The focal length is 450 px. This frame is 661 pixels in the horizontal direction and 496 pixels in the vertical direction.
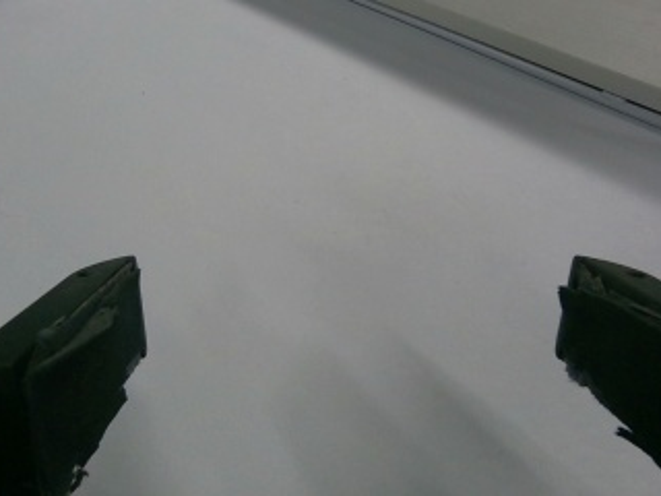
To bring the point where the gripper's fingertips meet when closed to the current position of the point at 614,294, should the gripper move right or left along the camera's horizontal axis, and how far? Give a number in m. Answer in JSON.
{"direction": "right", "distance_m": 0.044}

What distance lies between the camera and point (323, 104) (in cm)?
21.8

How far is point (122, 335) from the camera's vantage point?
79mm

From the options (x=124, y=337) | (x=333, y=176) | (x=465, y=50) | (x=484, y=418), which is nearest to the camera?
(x=124, y=337)

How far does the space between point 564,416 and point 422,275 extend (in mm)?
59

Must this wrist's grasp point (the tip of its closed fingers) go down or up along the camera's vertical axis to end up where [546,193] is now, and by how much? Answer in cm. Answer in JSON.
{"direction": "up", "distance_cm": 2.8}

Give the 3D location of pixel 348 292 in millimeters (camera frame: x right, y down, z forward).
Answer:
(6, 15, 155)

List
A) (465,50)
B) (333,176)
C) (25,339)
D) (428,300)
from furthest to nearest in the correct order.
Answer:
1. (465,50)
2. (333,176)
3. (428,300)
4. (25,339)

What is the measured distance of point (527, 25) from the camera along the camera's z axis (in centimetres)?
22.2

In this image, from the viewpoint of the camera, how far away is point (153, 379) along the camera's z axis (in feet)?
0.452

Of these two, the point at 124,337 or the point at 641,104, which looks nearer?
the point at 124,337

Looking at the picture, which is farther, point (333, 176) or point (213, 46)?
point (213, 46)

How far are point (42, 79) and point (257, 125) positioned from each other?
129mm

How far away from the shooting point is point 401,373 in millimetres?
139

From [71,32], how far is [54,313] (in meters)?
0.270

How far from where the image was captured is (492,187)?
0.599 ft

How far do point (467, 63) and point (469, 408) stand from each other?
0.177m

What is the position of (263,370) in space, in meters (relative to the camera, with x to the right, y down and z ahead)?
(-0.021, 0.038, 0.139)

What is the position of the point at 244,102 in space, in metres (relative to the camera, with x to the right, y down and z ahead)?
(-0.042, -0.072, 0.220)

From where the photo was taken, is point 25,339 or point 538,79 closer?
point 25,339

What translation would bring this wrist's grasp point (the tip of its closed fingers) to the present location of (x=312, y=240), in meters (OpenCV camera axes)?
(-0.011, -0.009, 0.056)

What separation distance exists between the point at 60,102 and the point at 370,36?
0.169 m

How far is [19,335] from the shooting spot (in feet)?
0.201

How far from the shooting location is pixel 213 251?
0.546 feet

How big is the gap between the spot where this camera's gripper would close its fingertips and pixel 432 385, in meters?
0.050

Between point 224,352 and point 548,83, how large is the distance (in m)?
0.196

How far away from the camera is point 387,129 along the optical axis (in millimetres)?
205
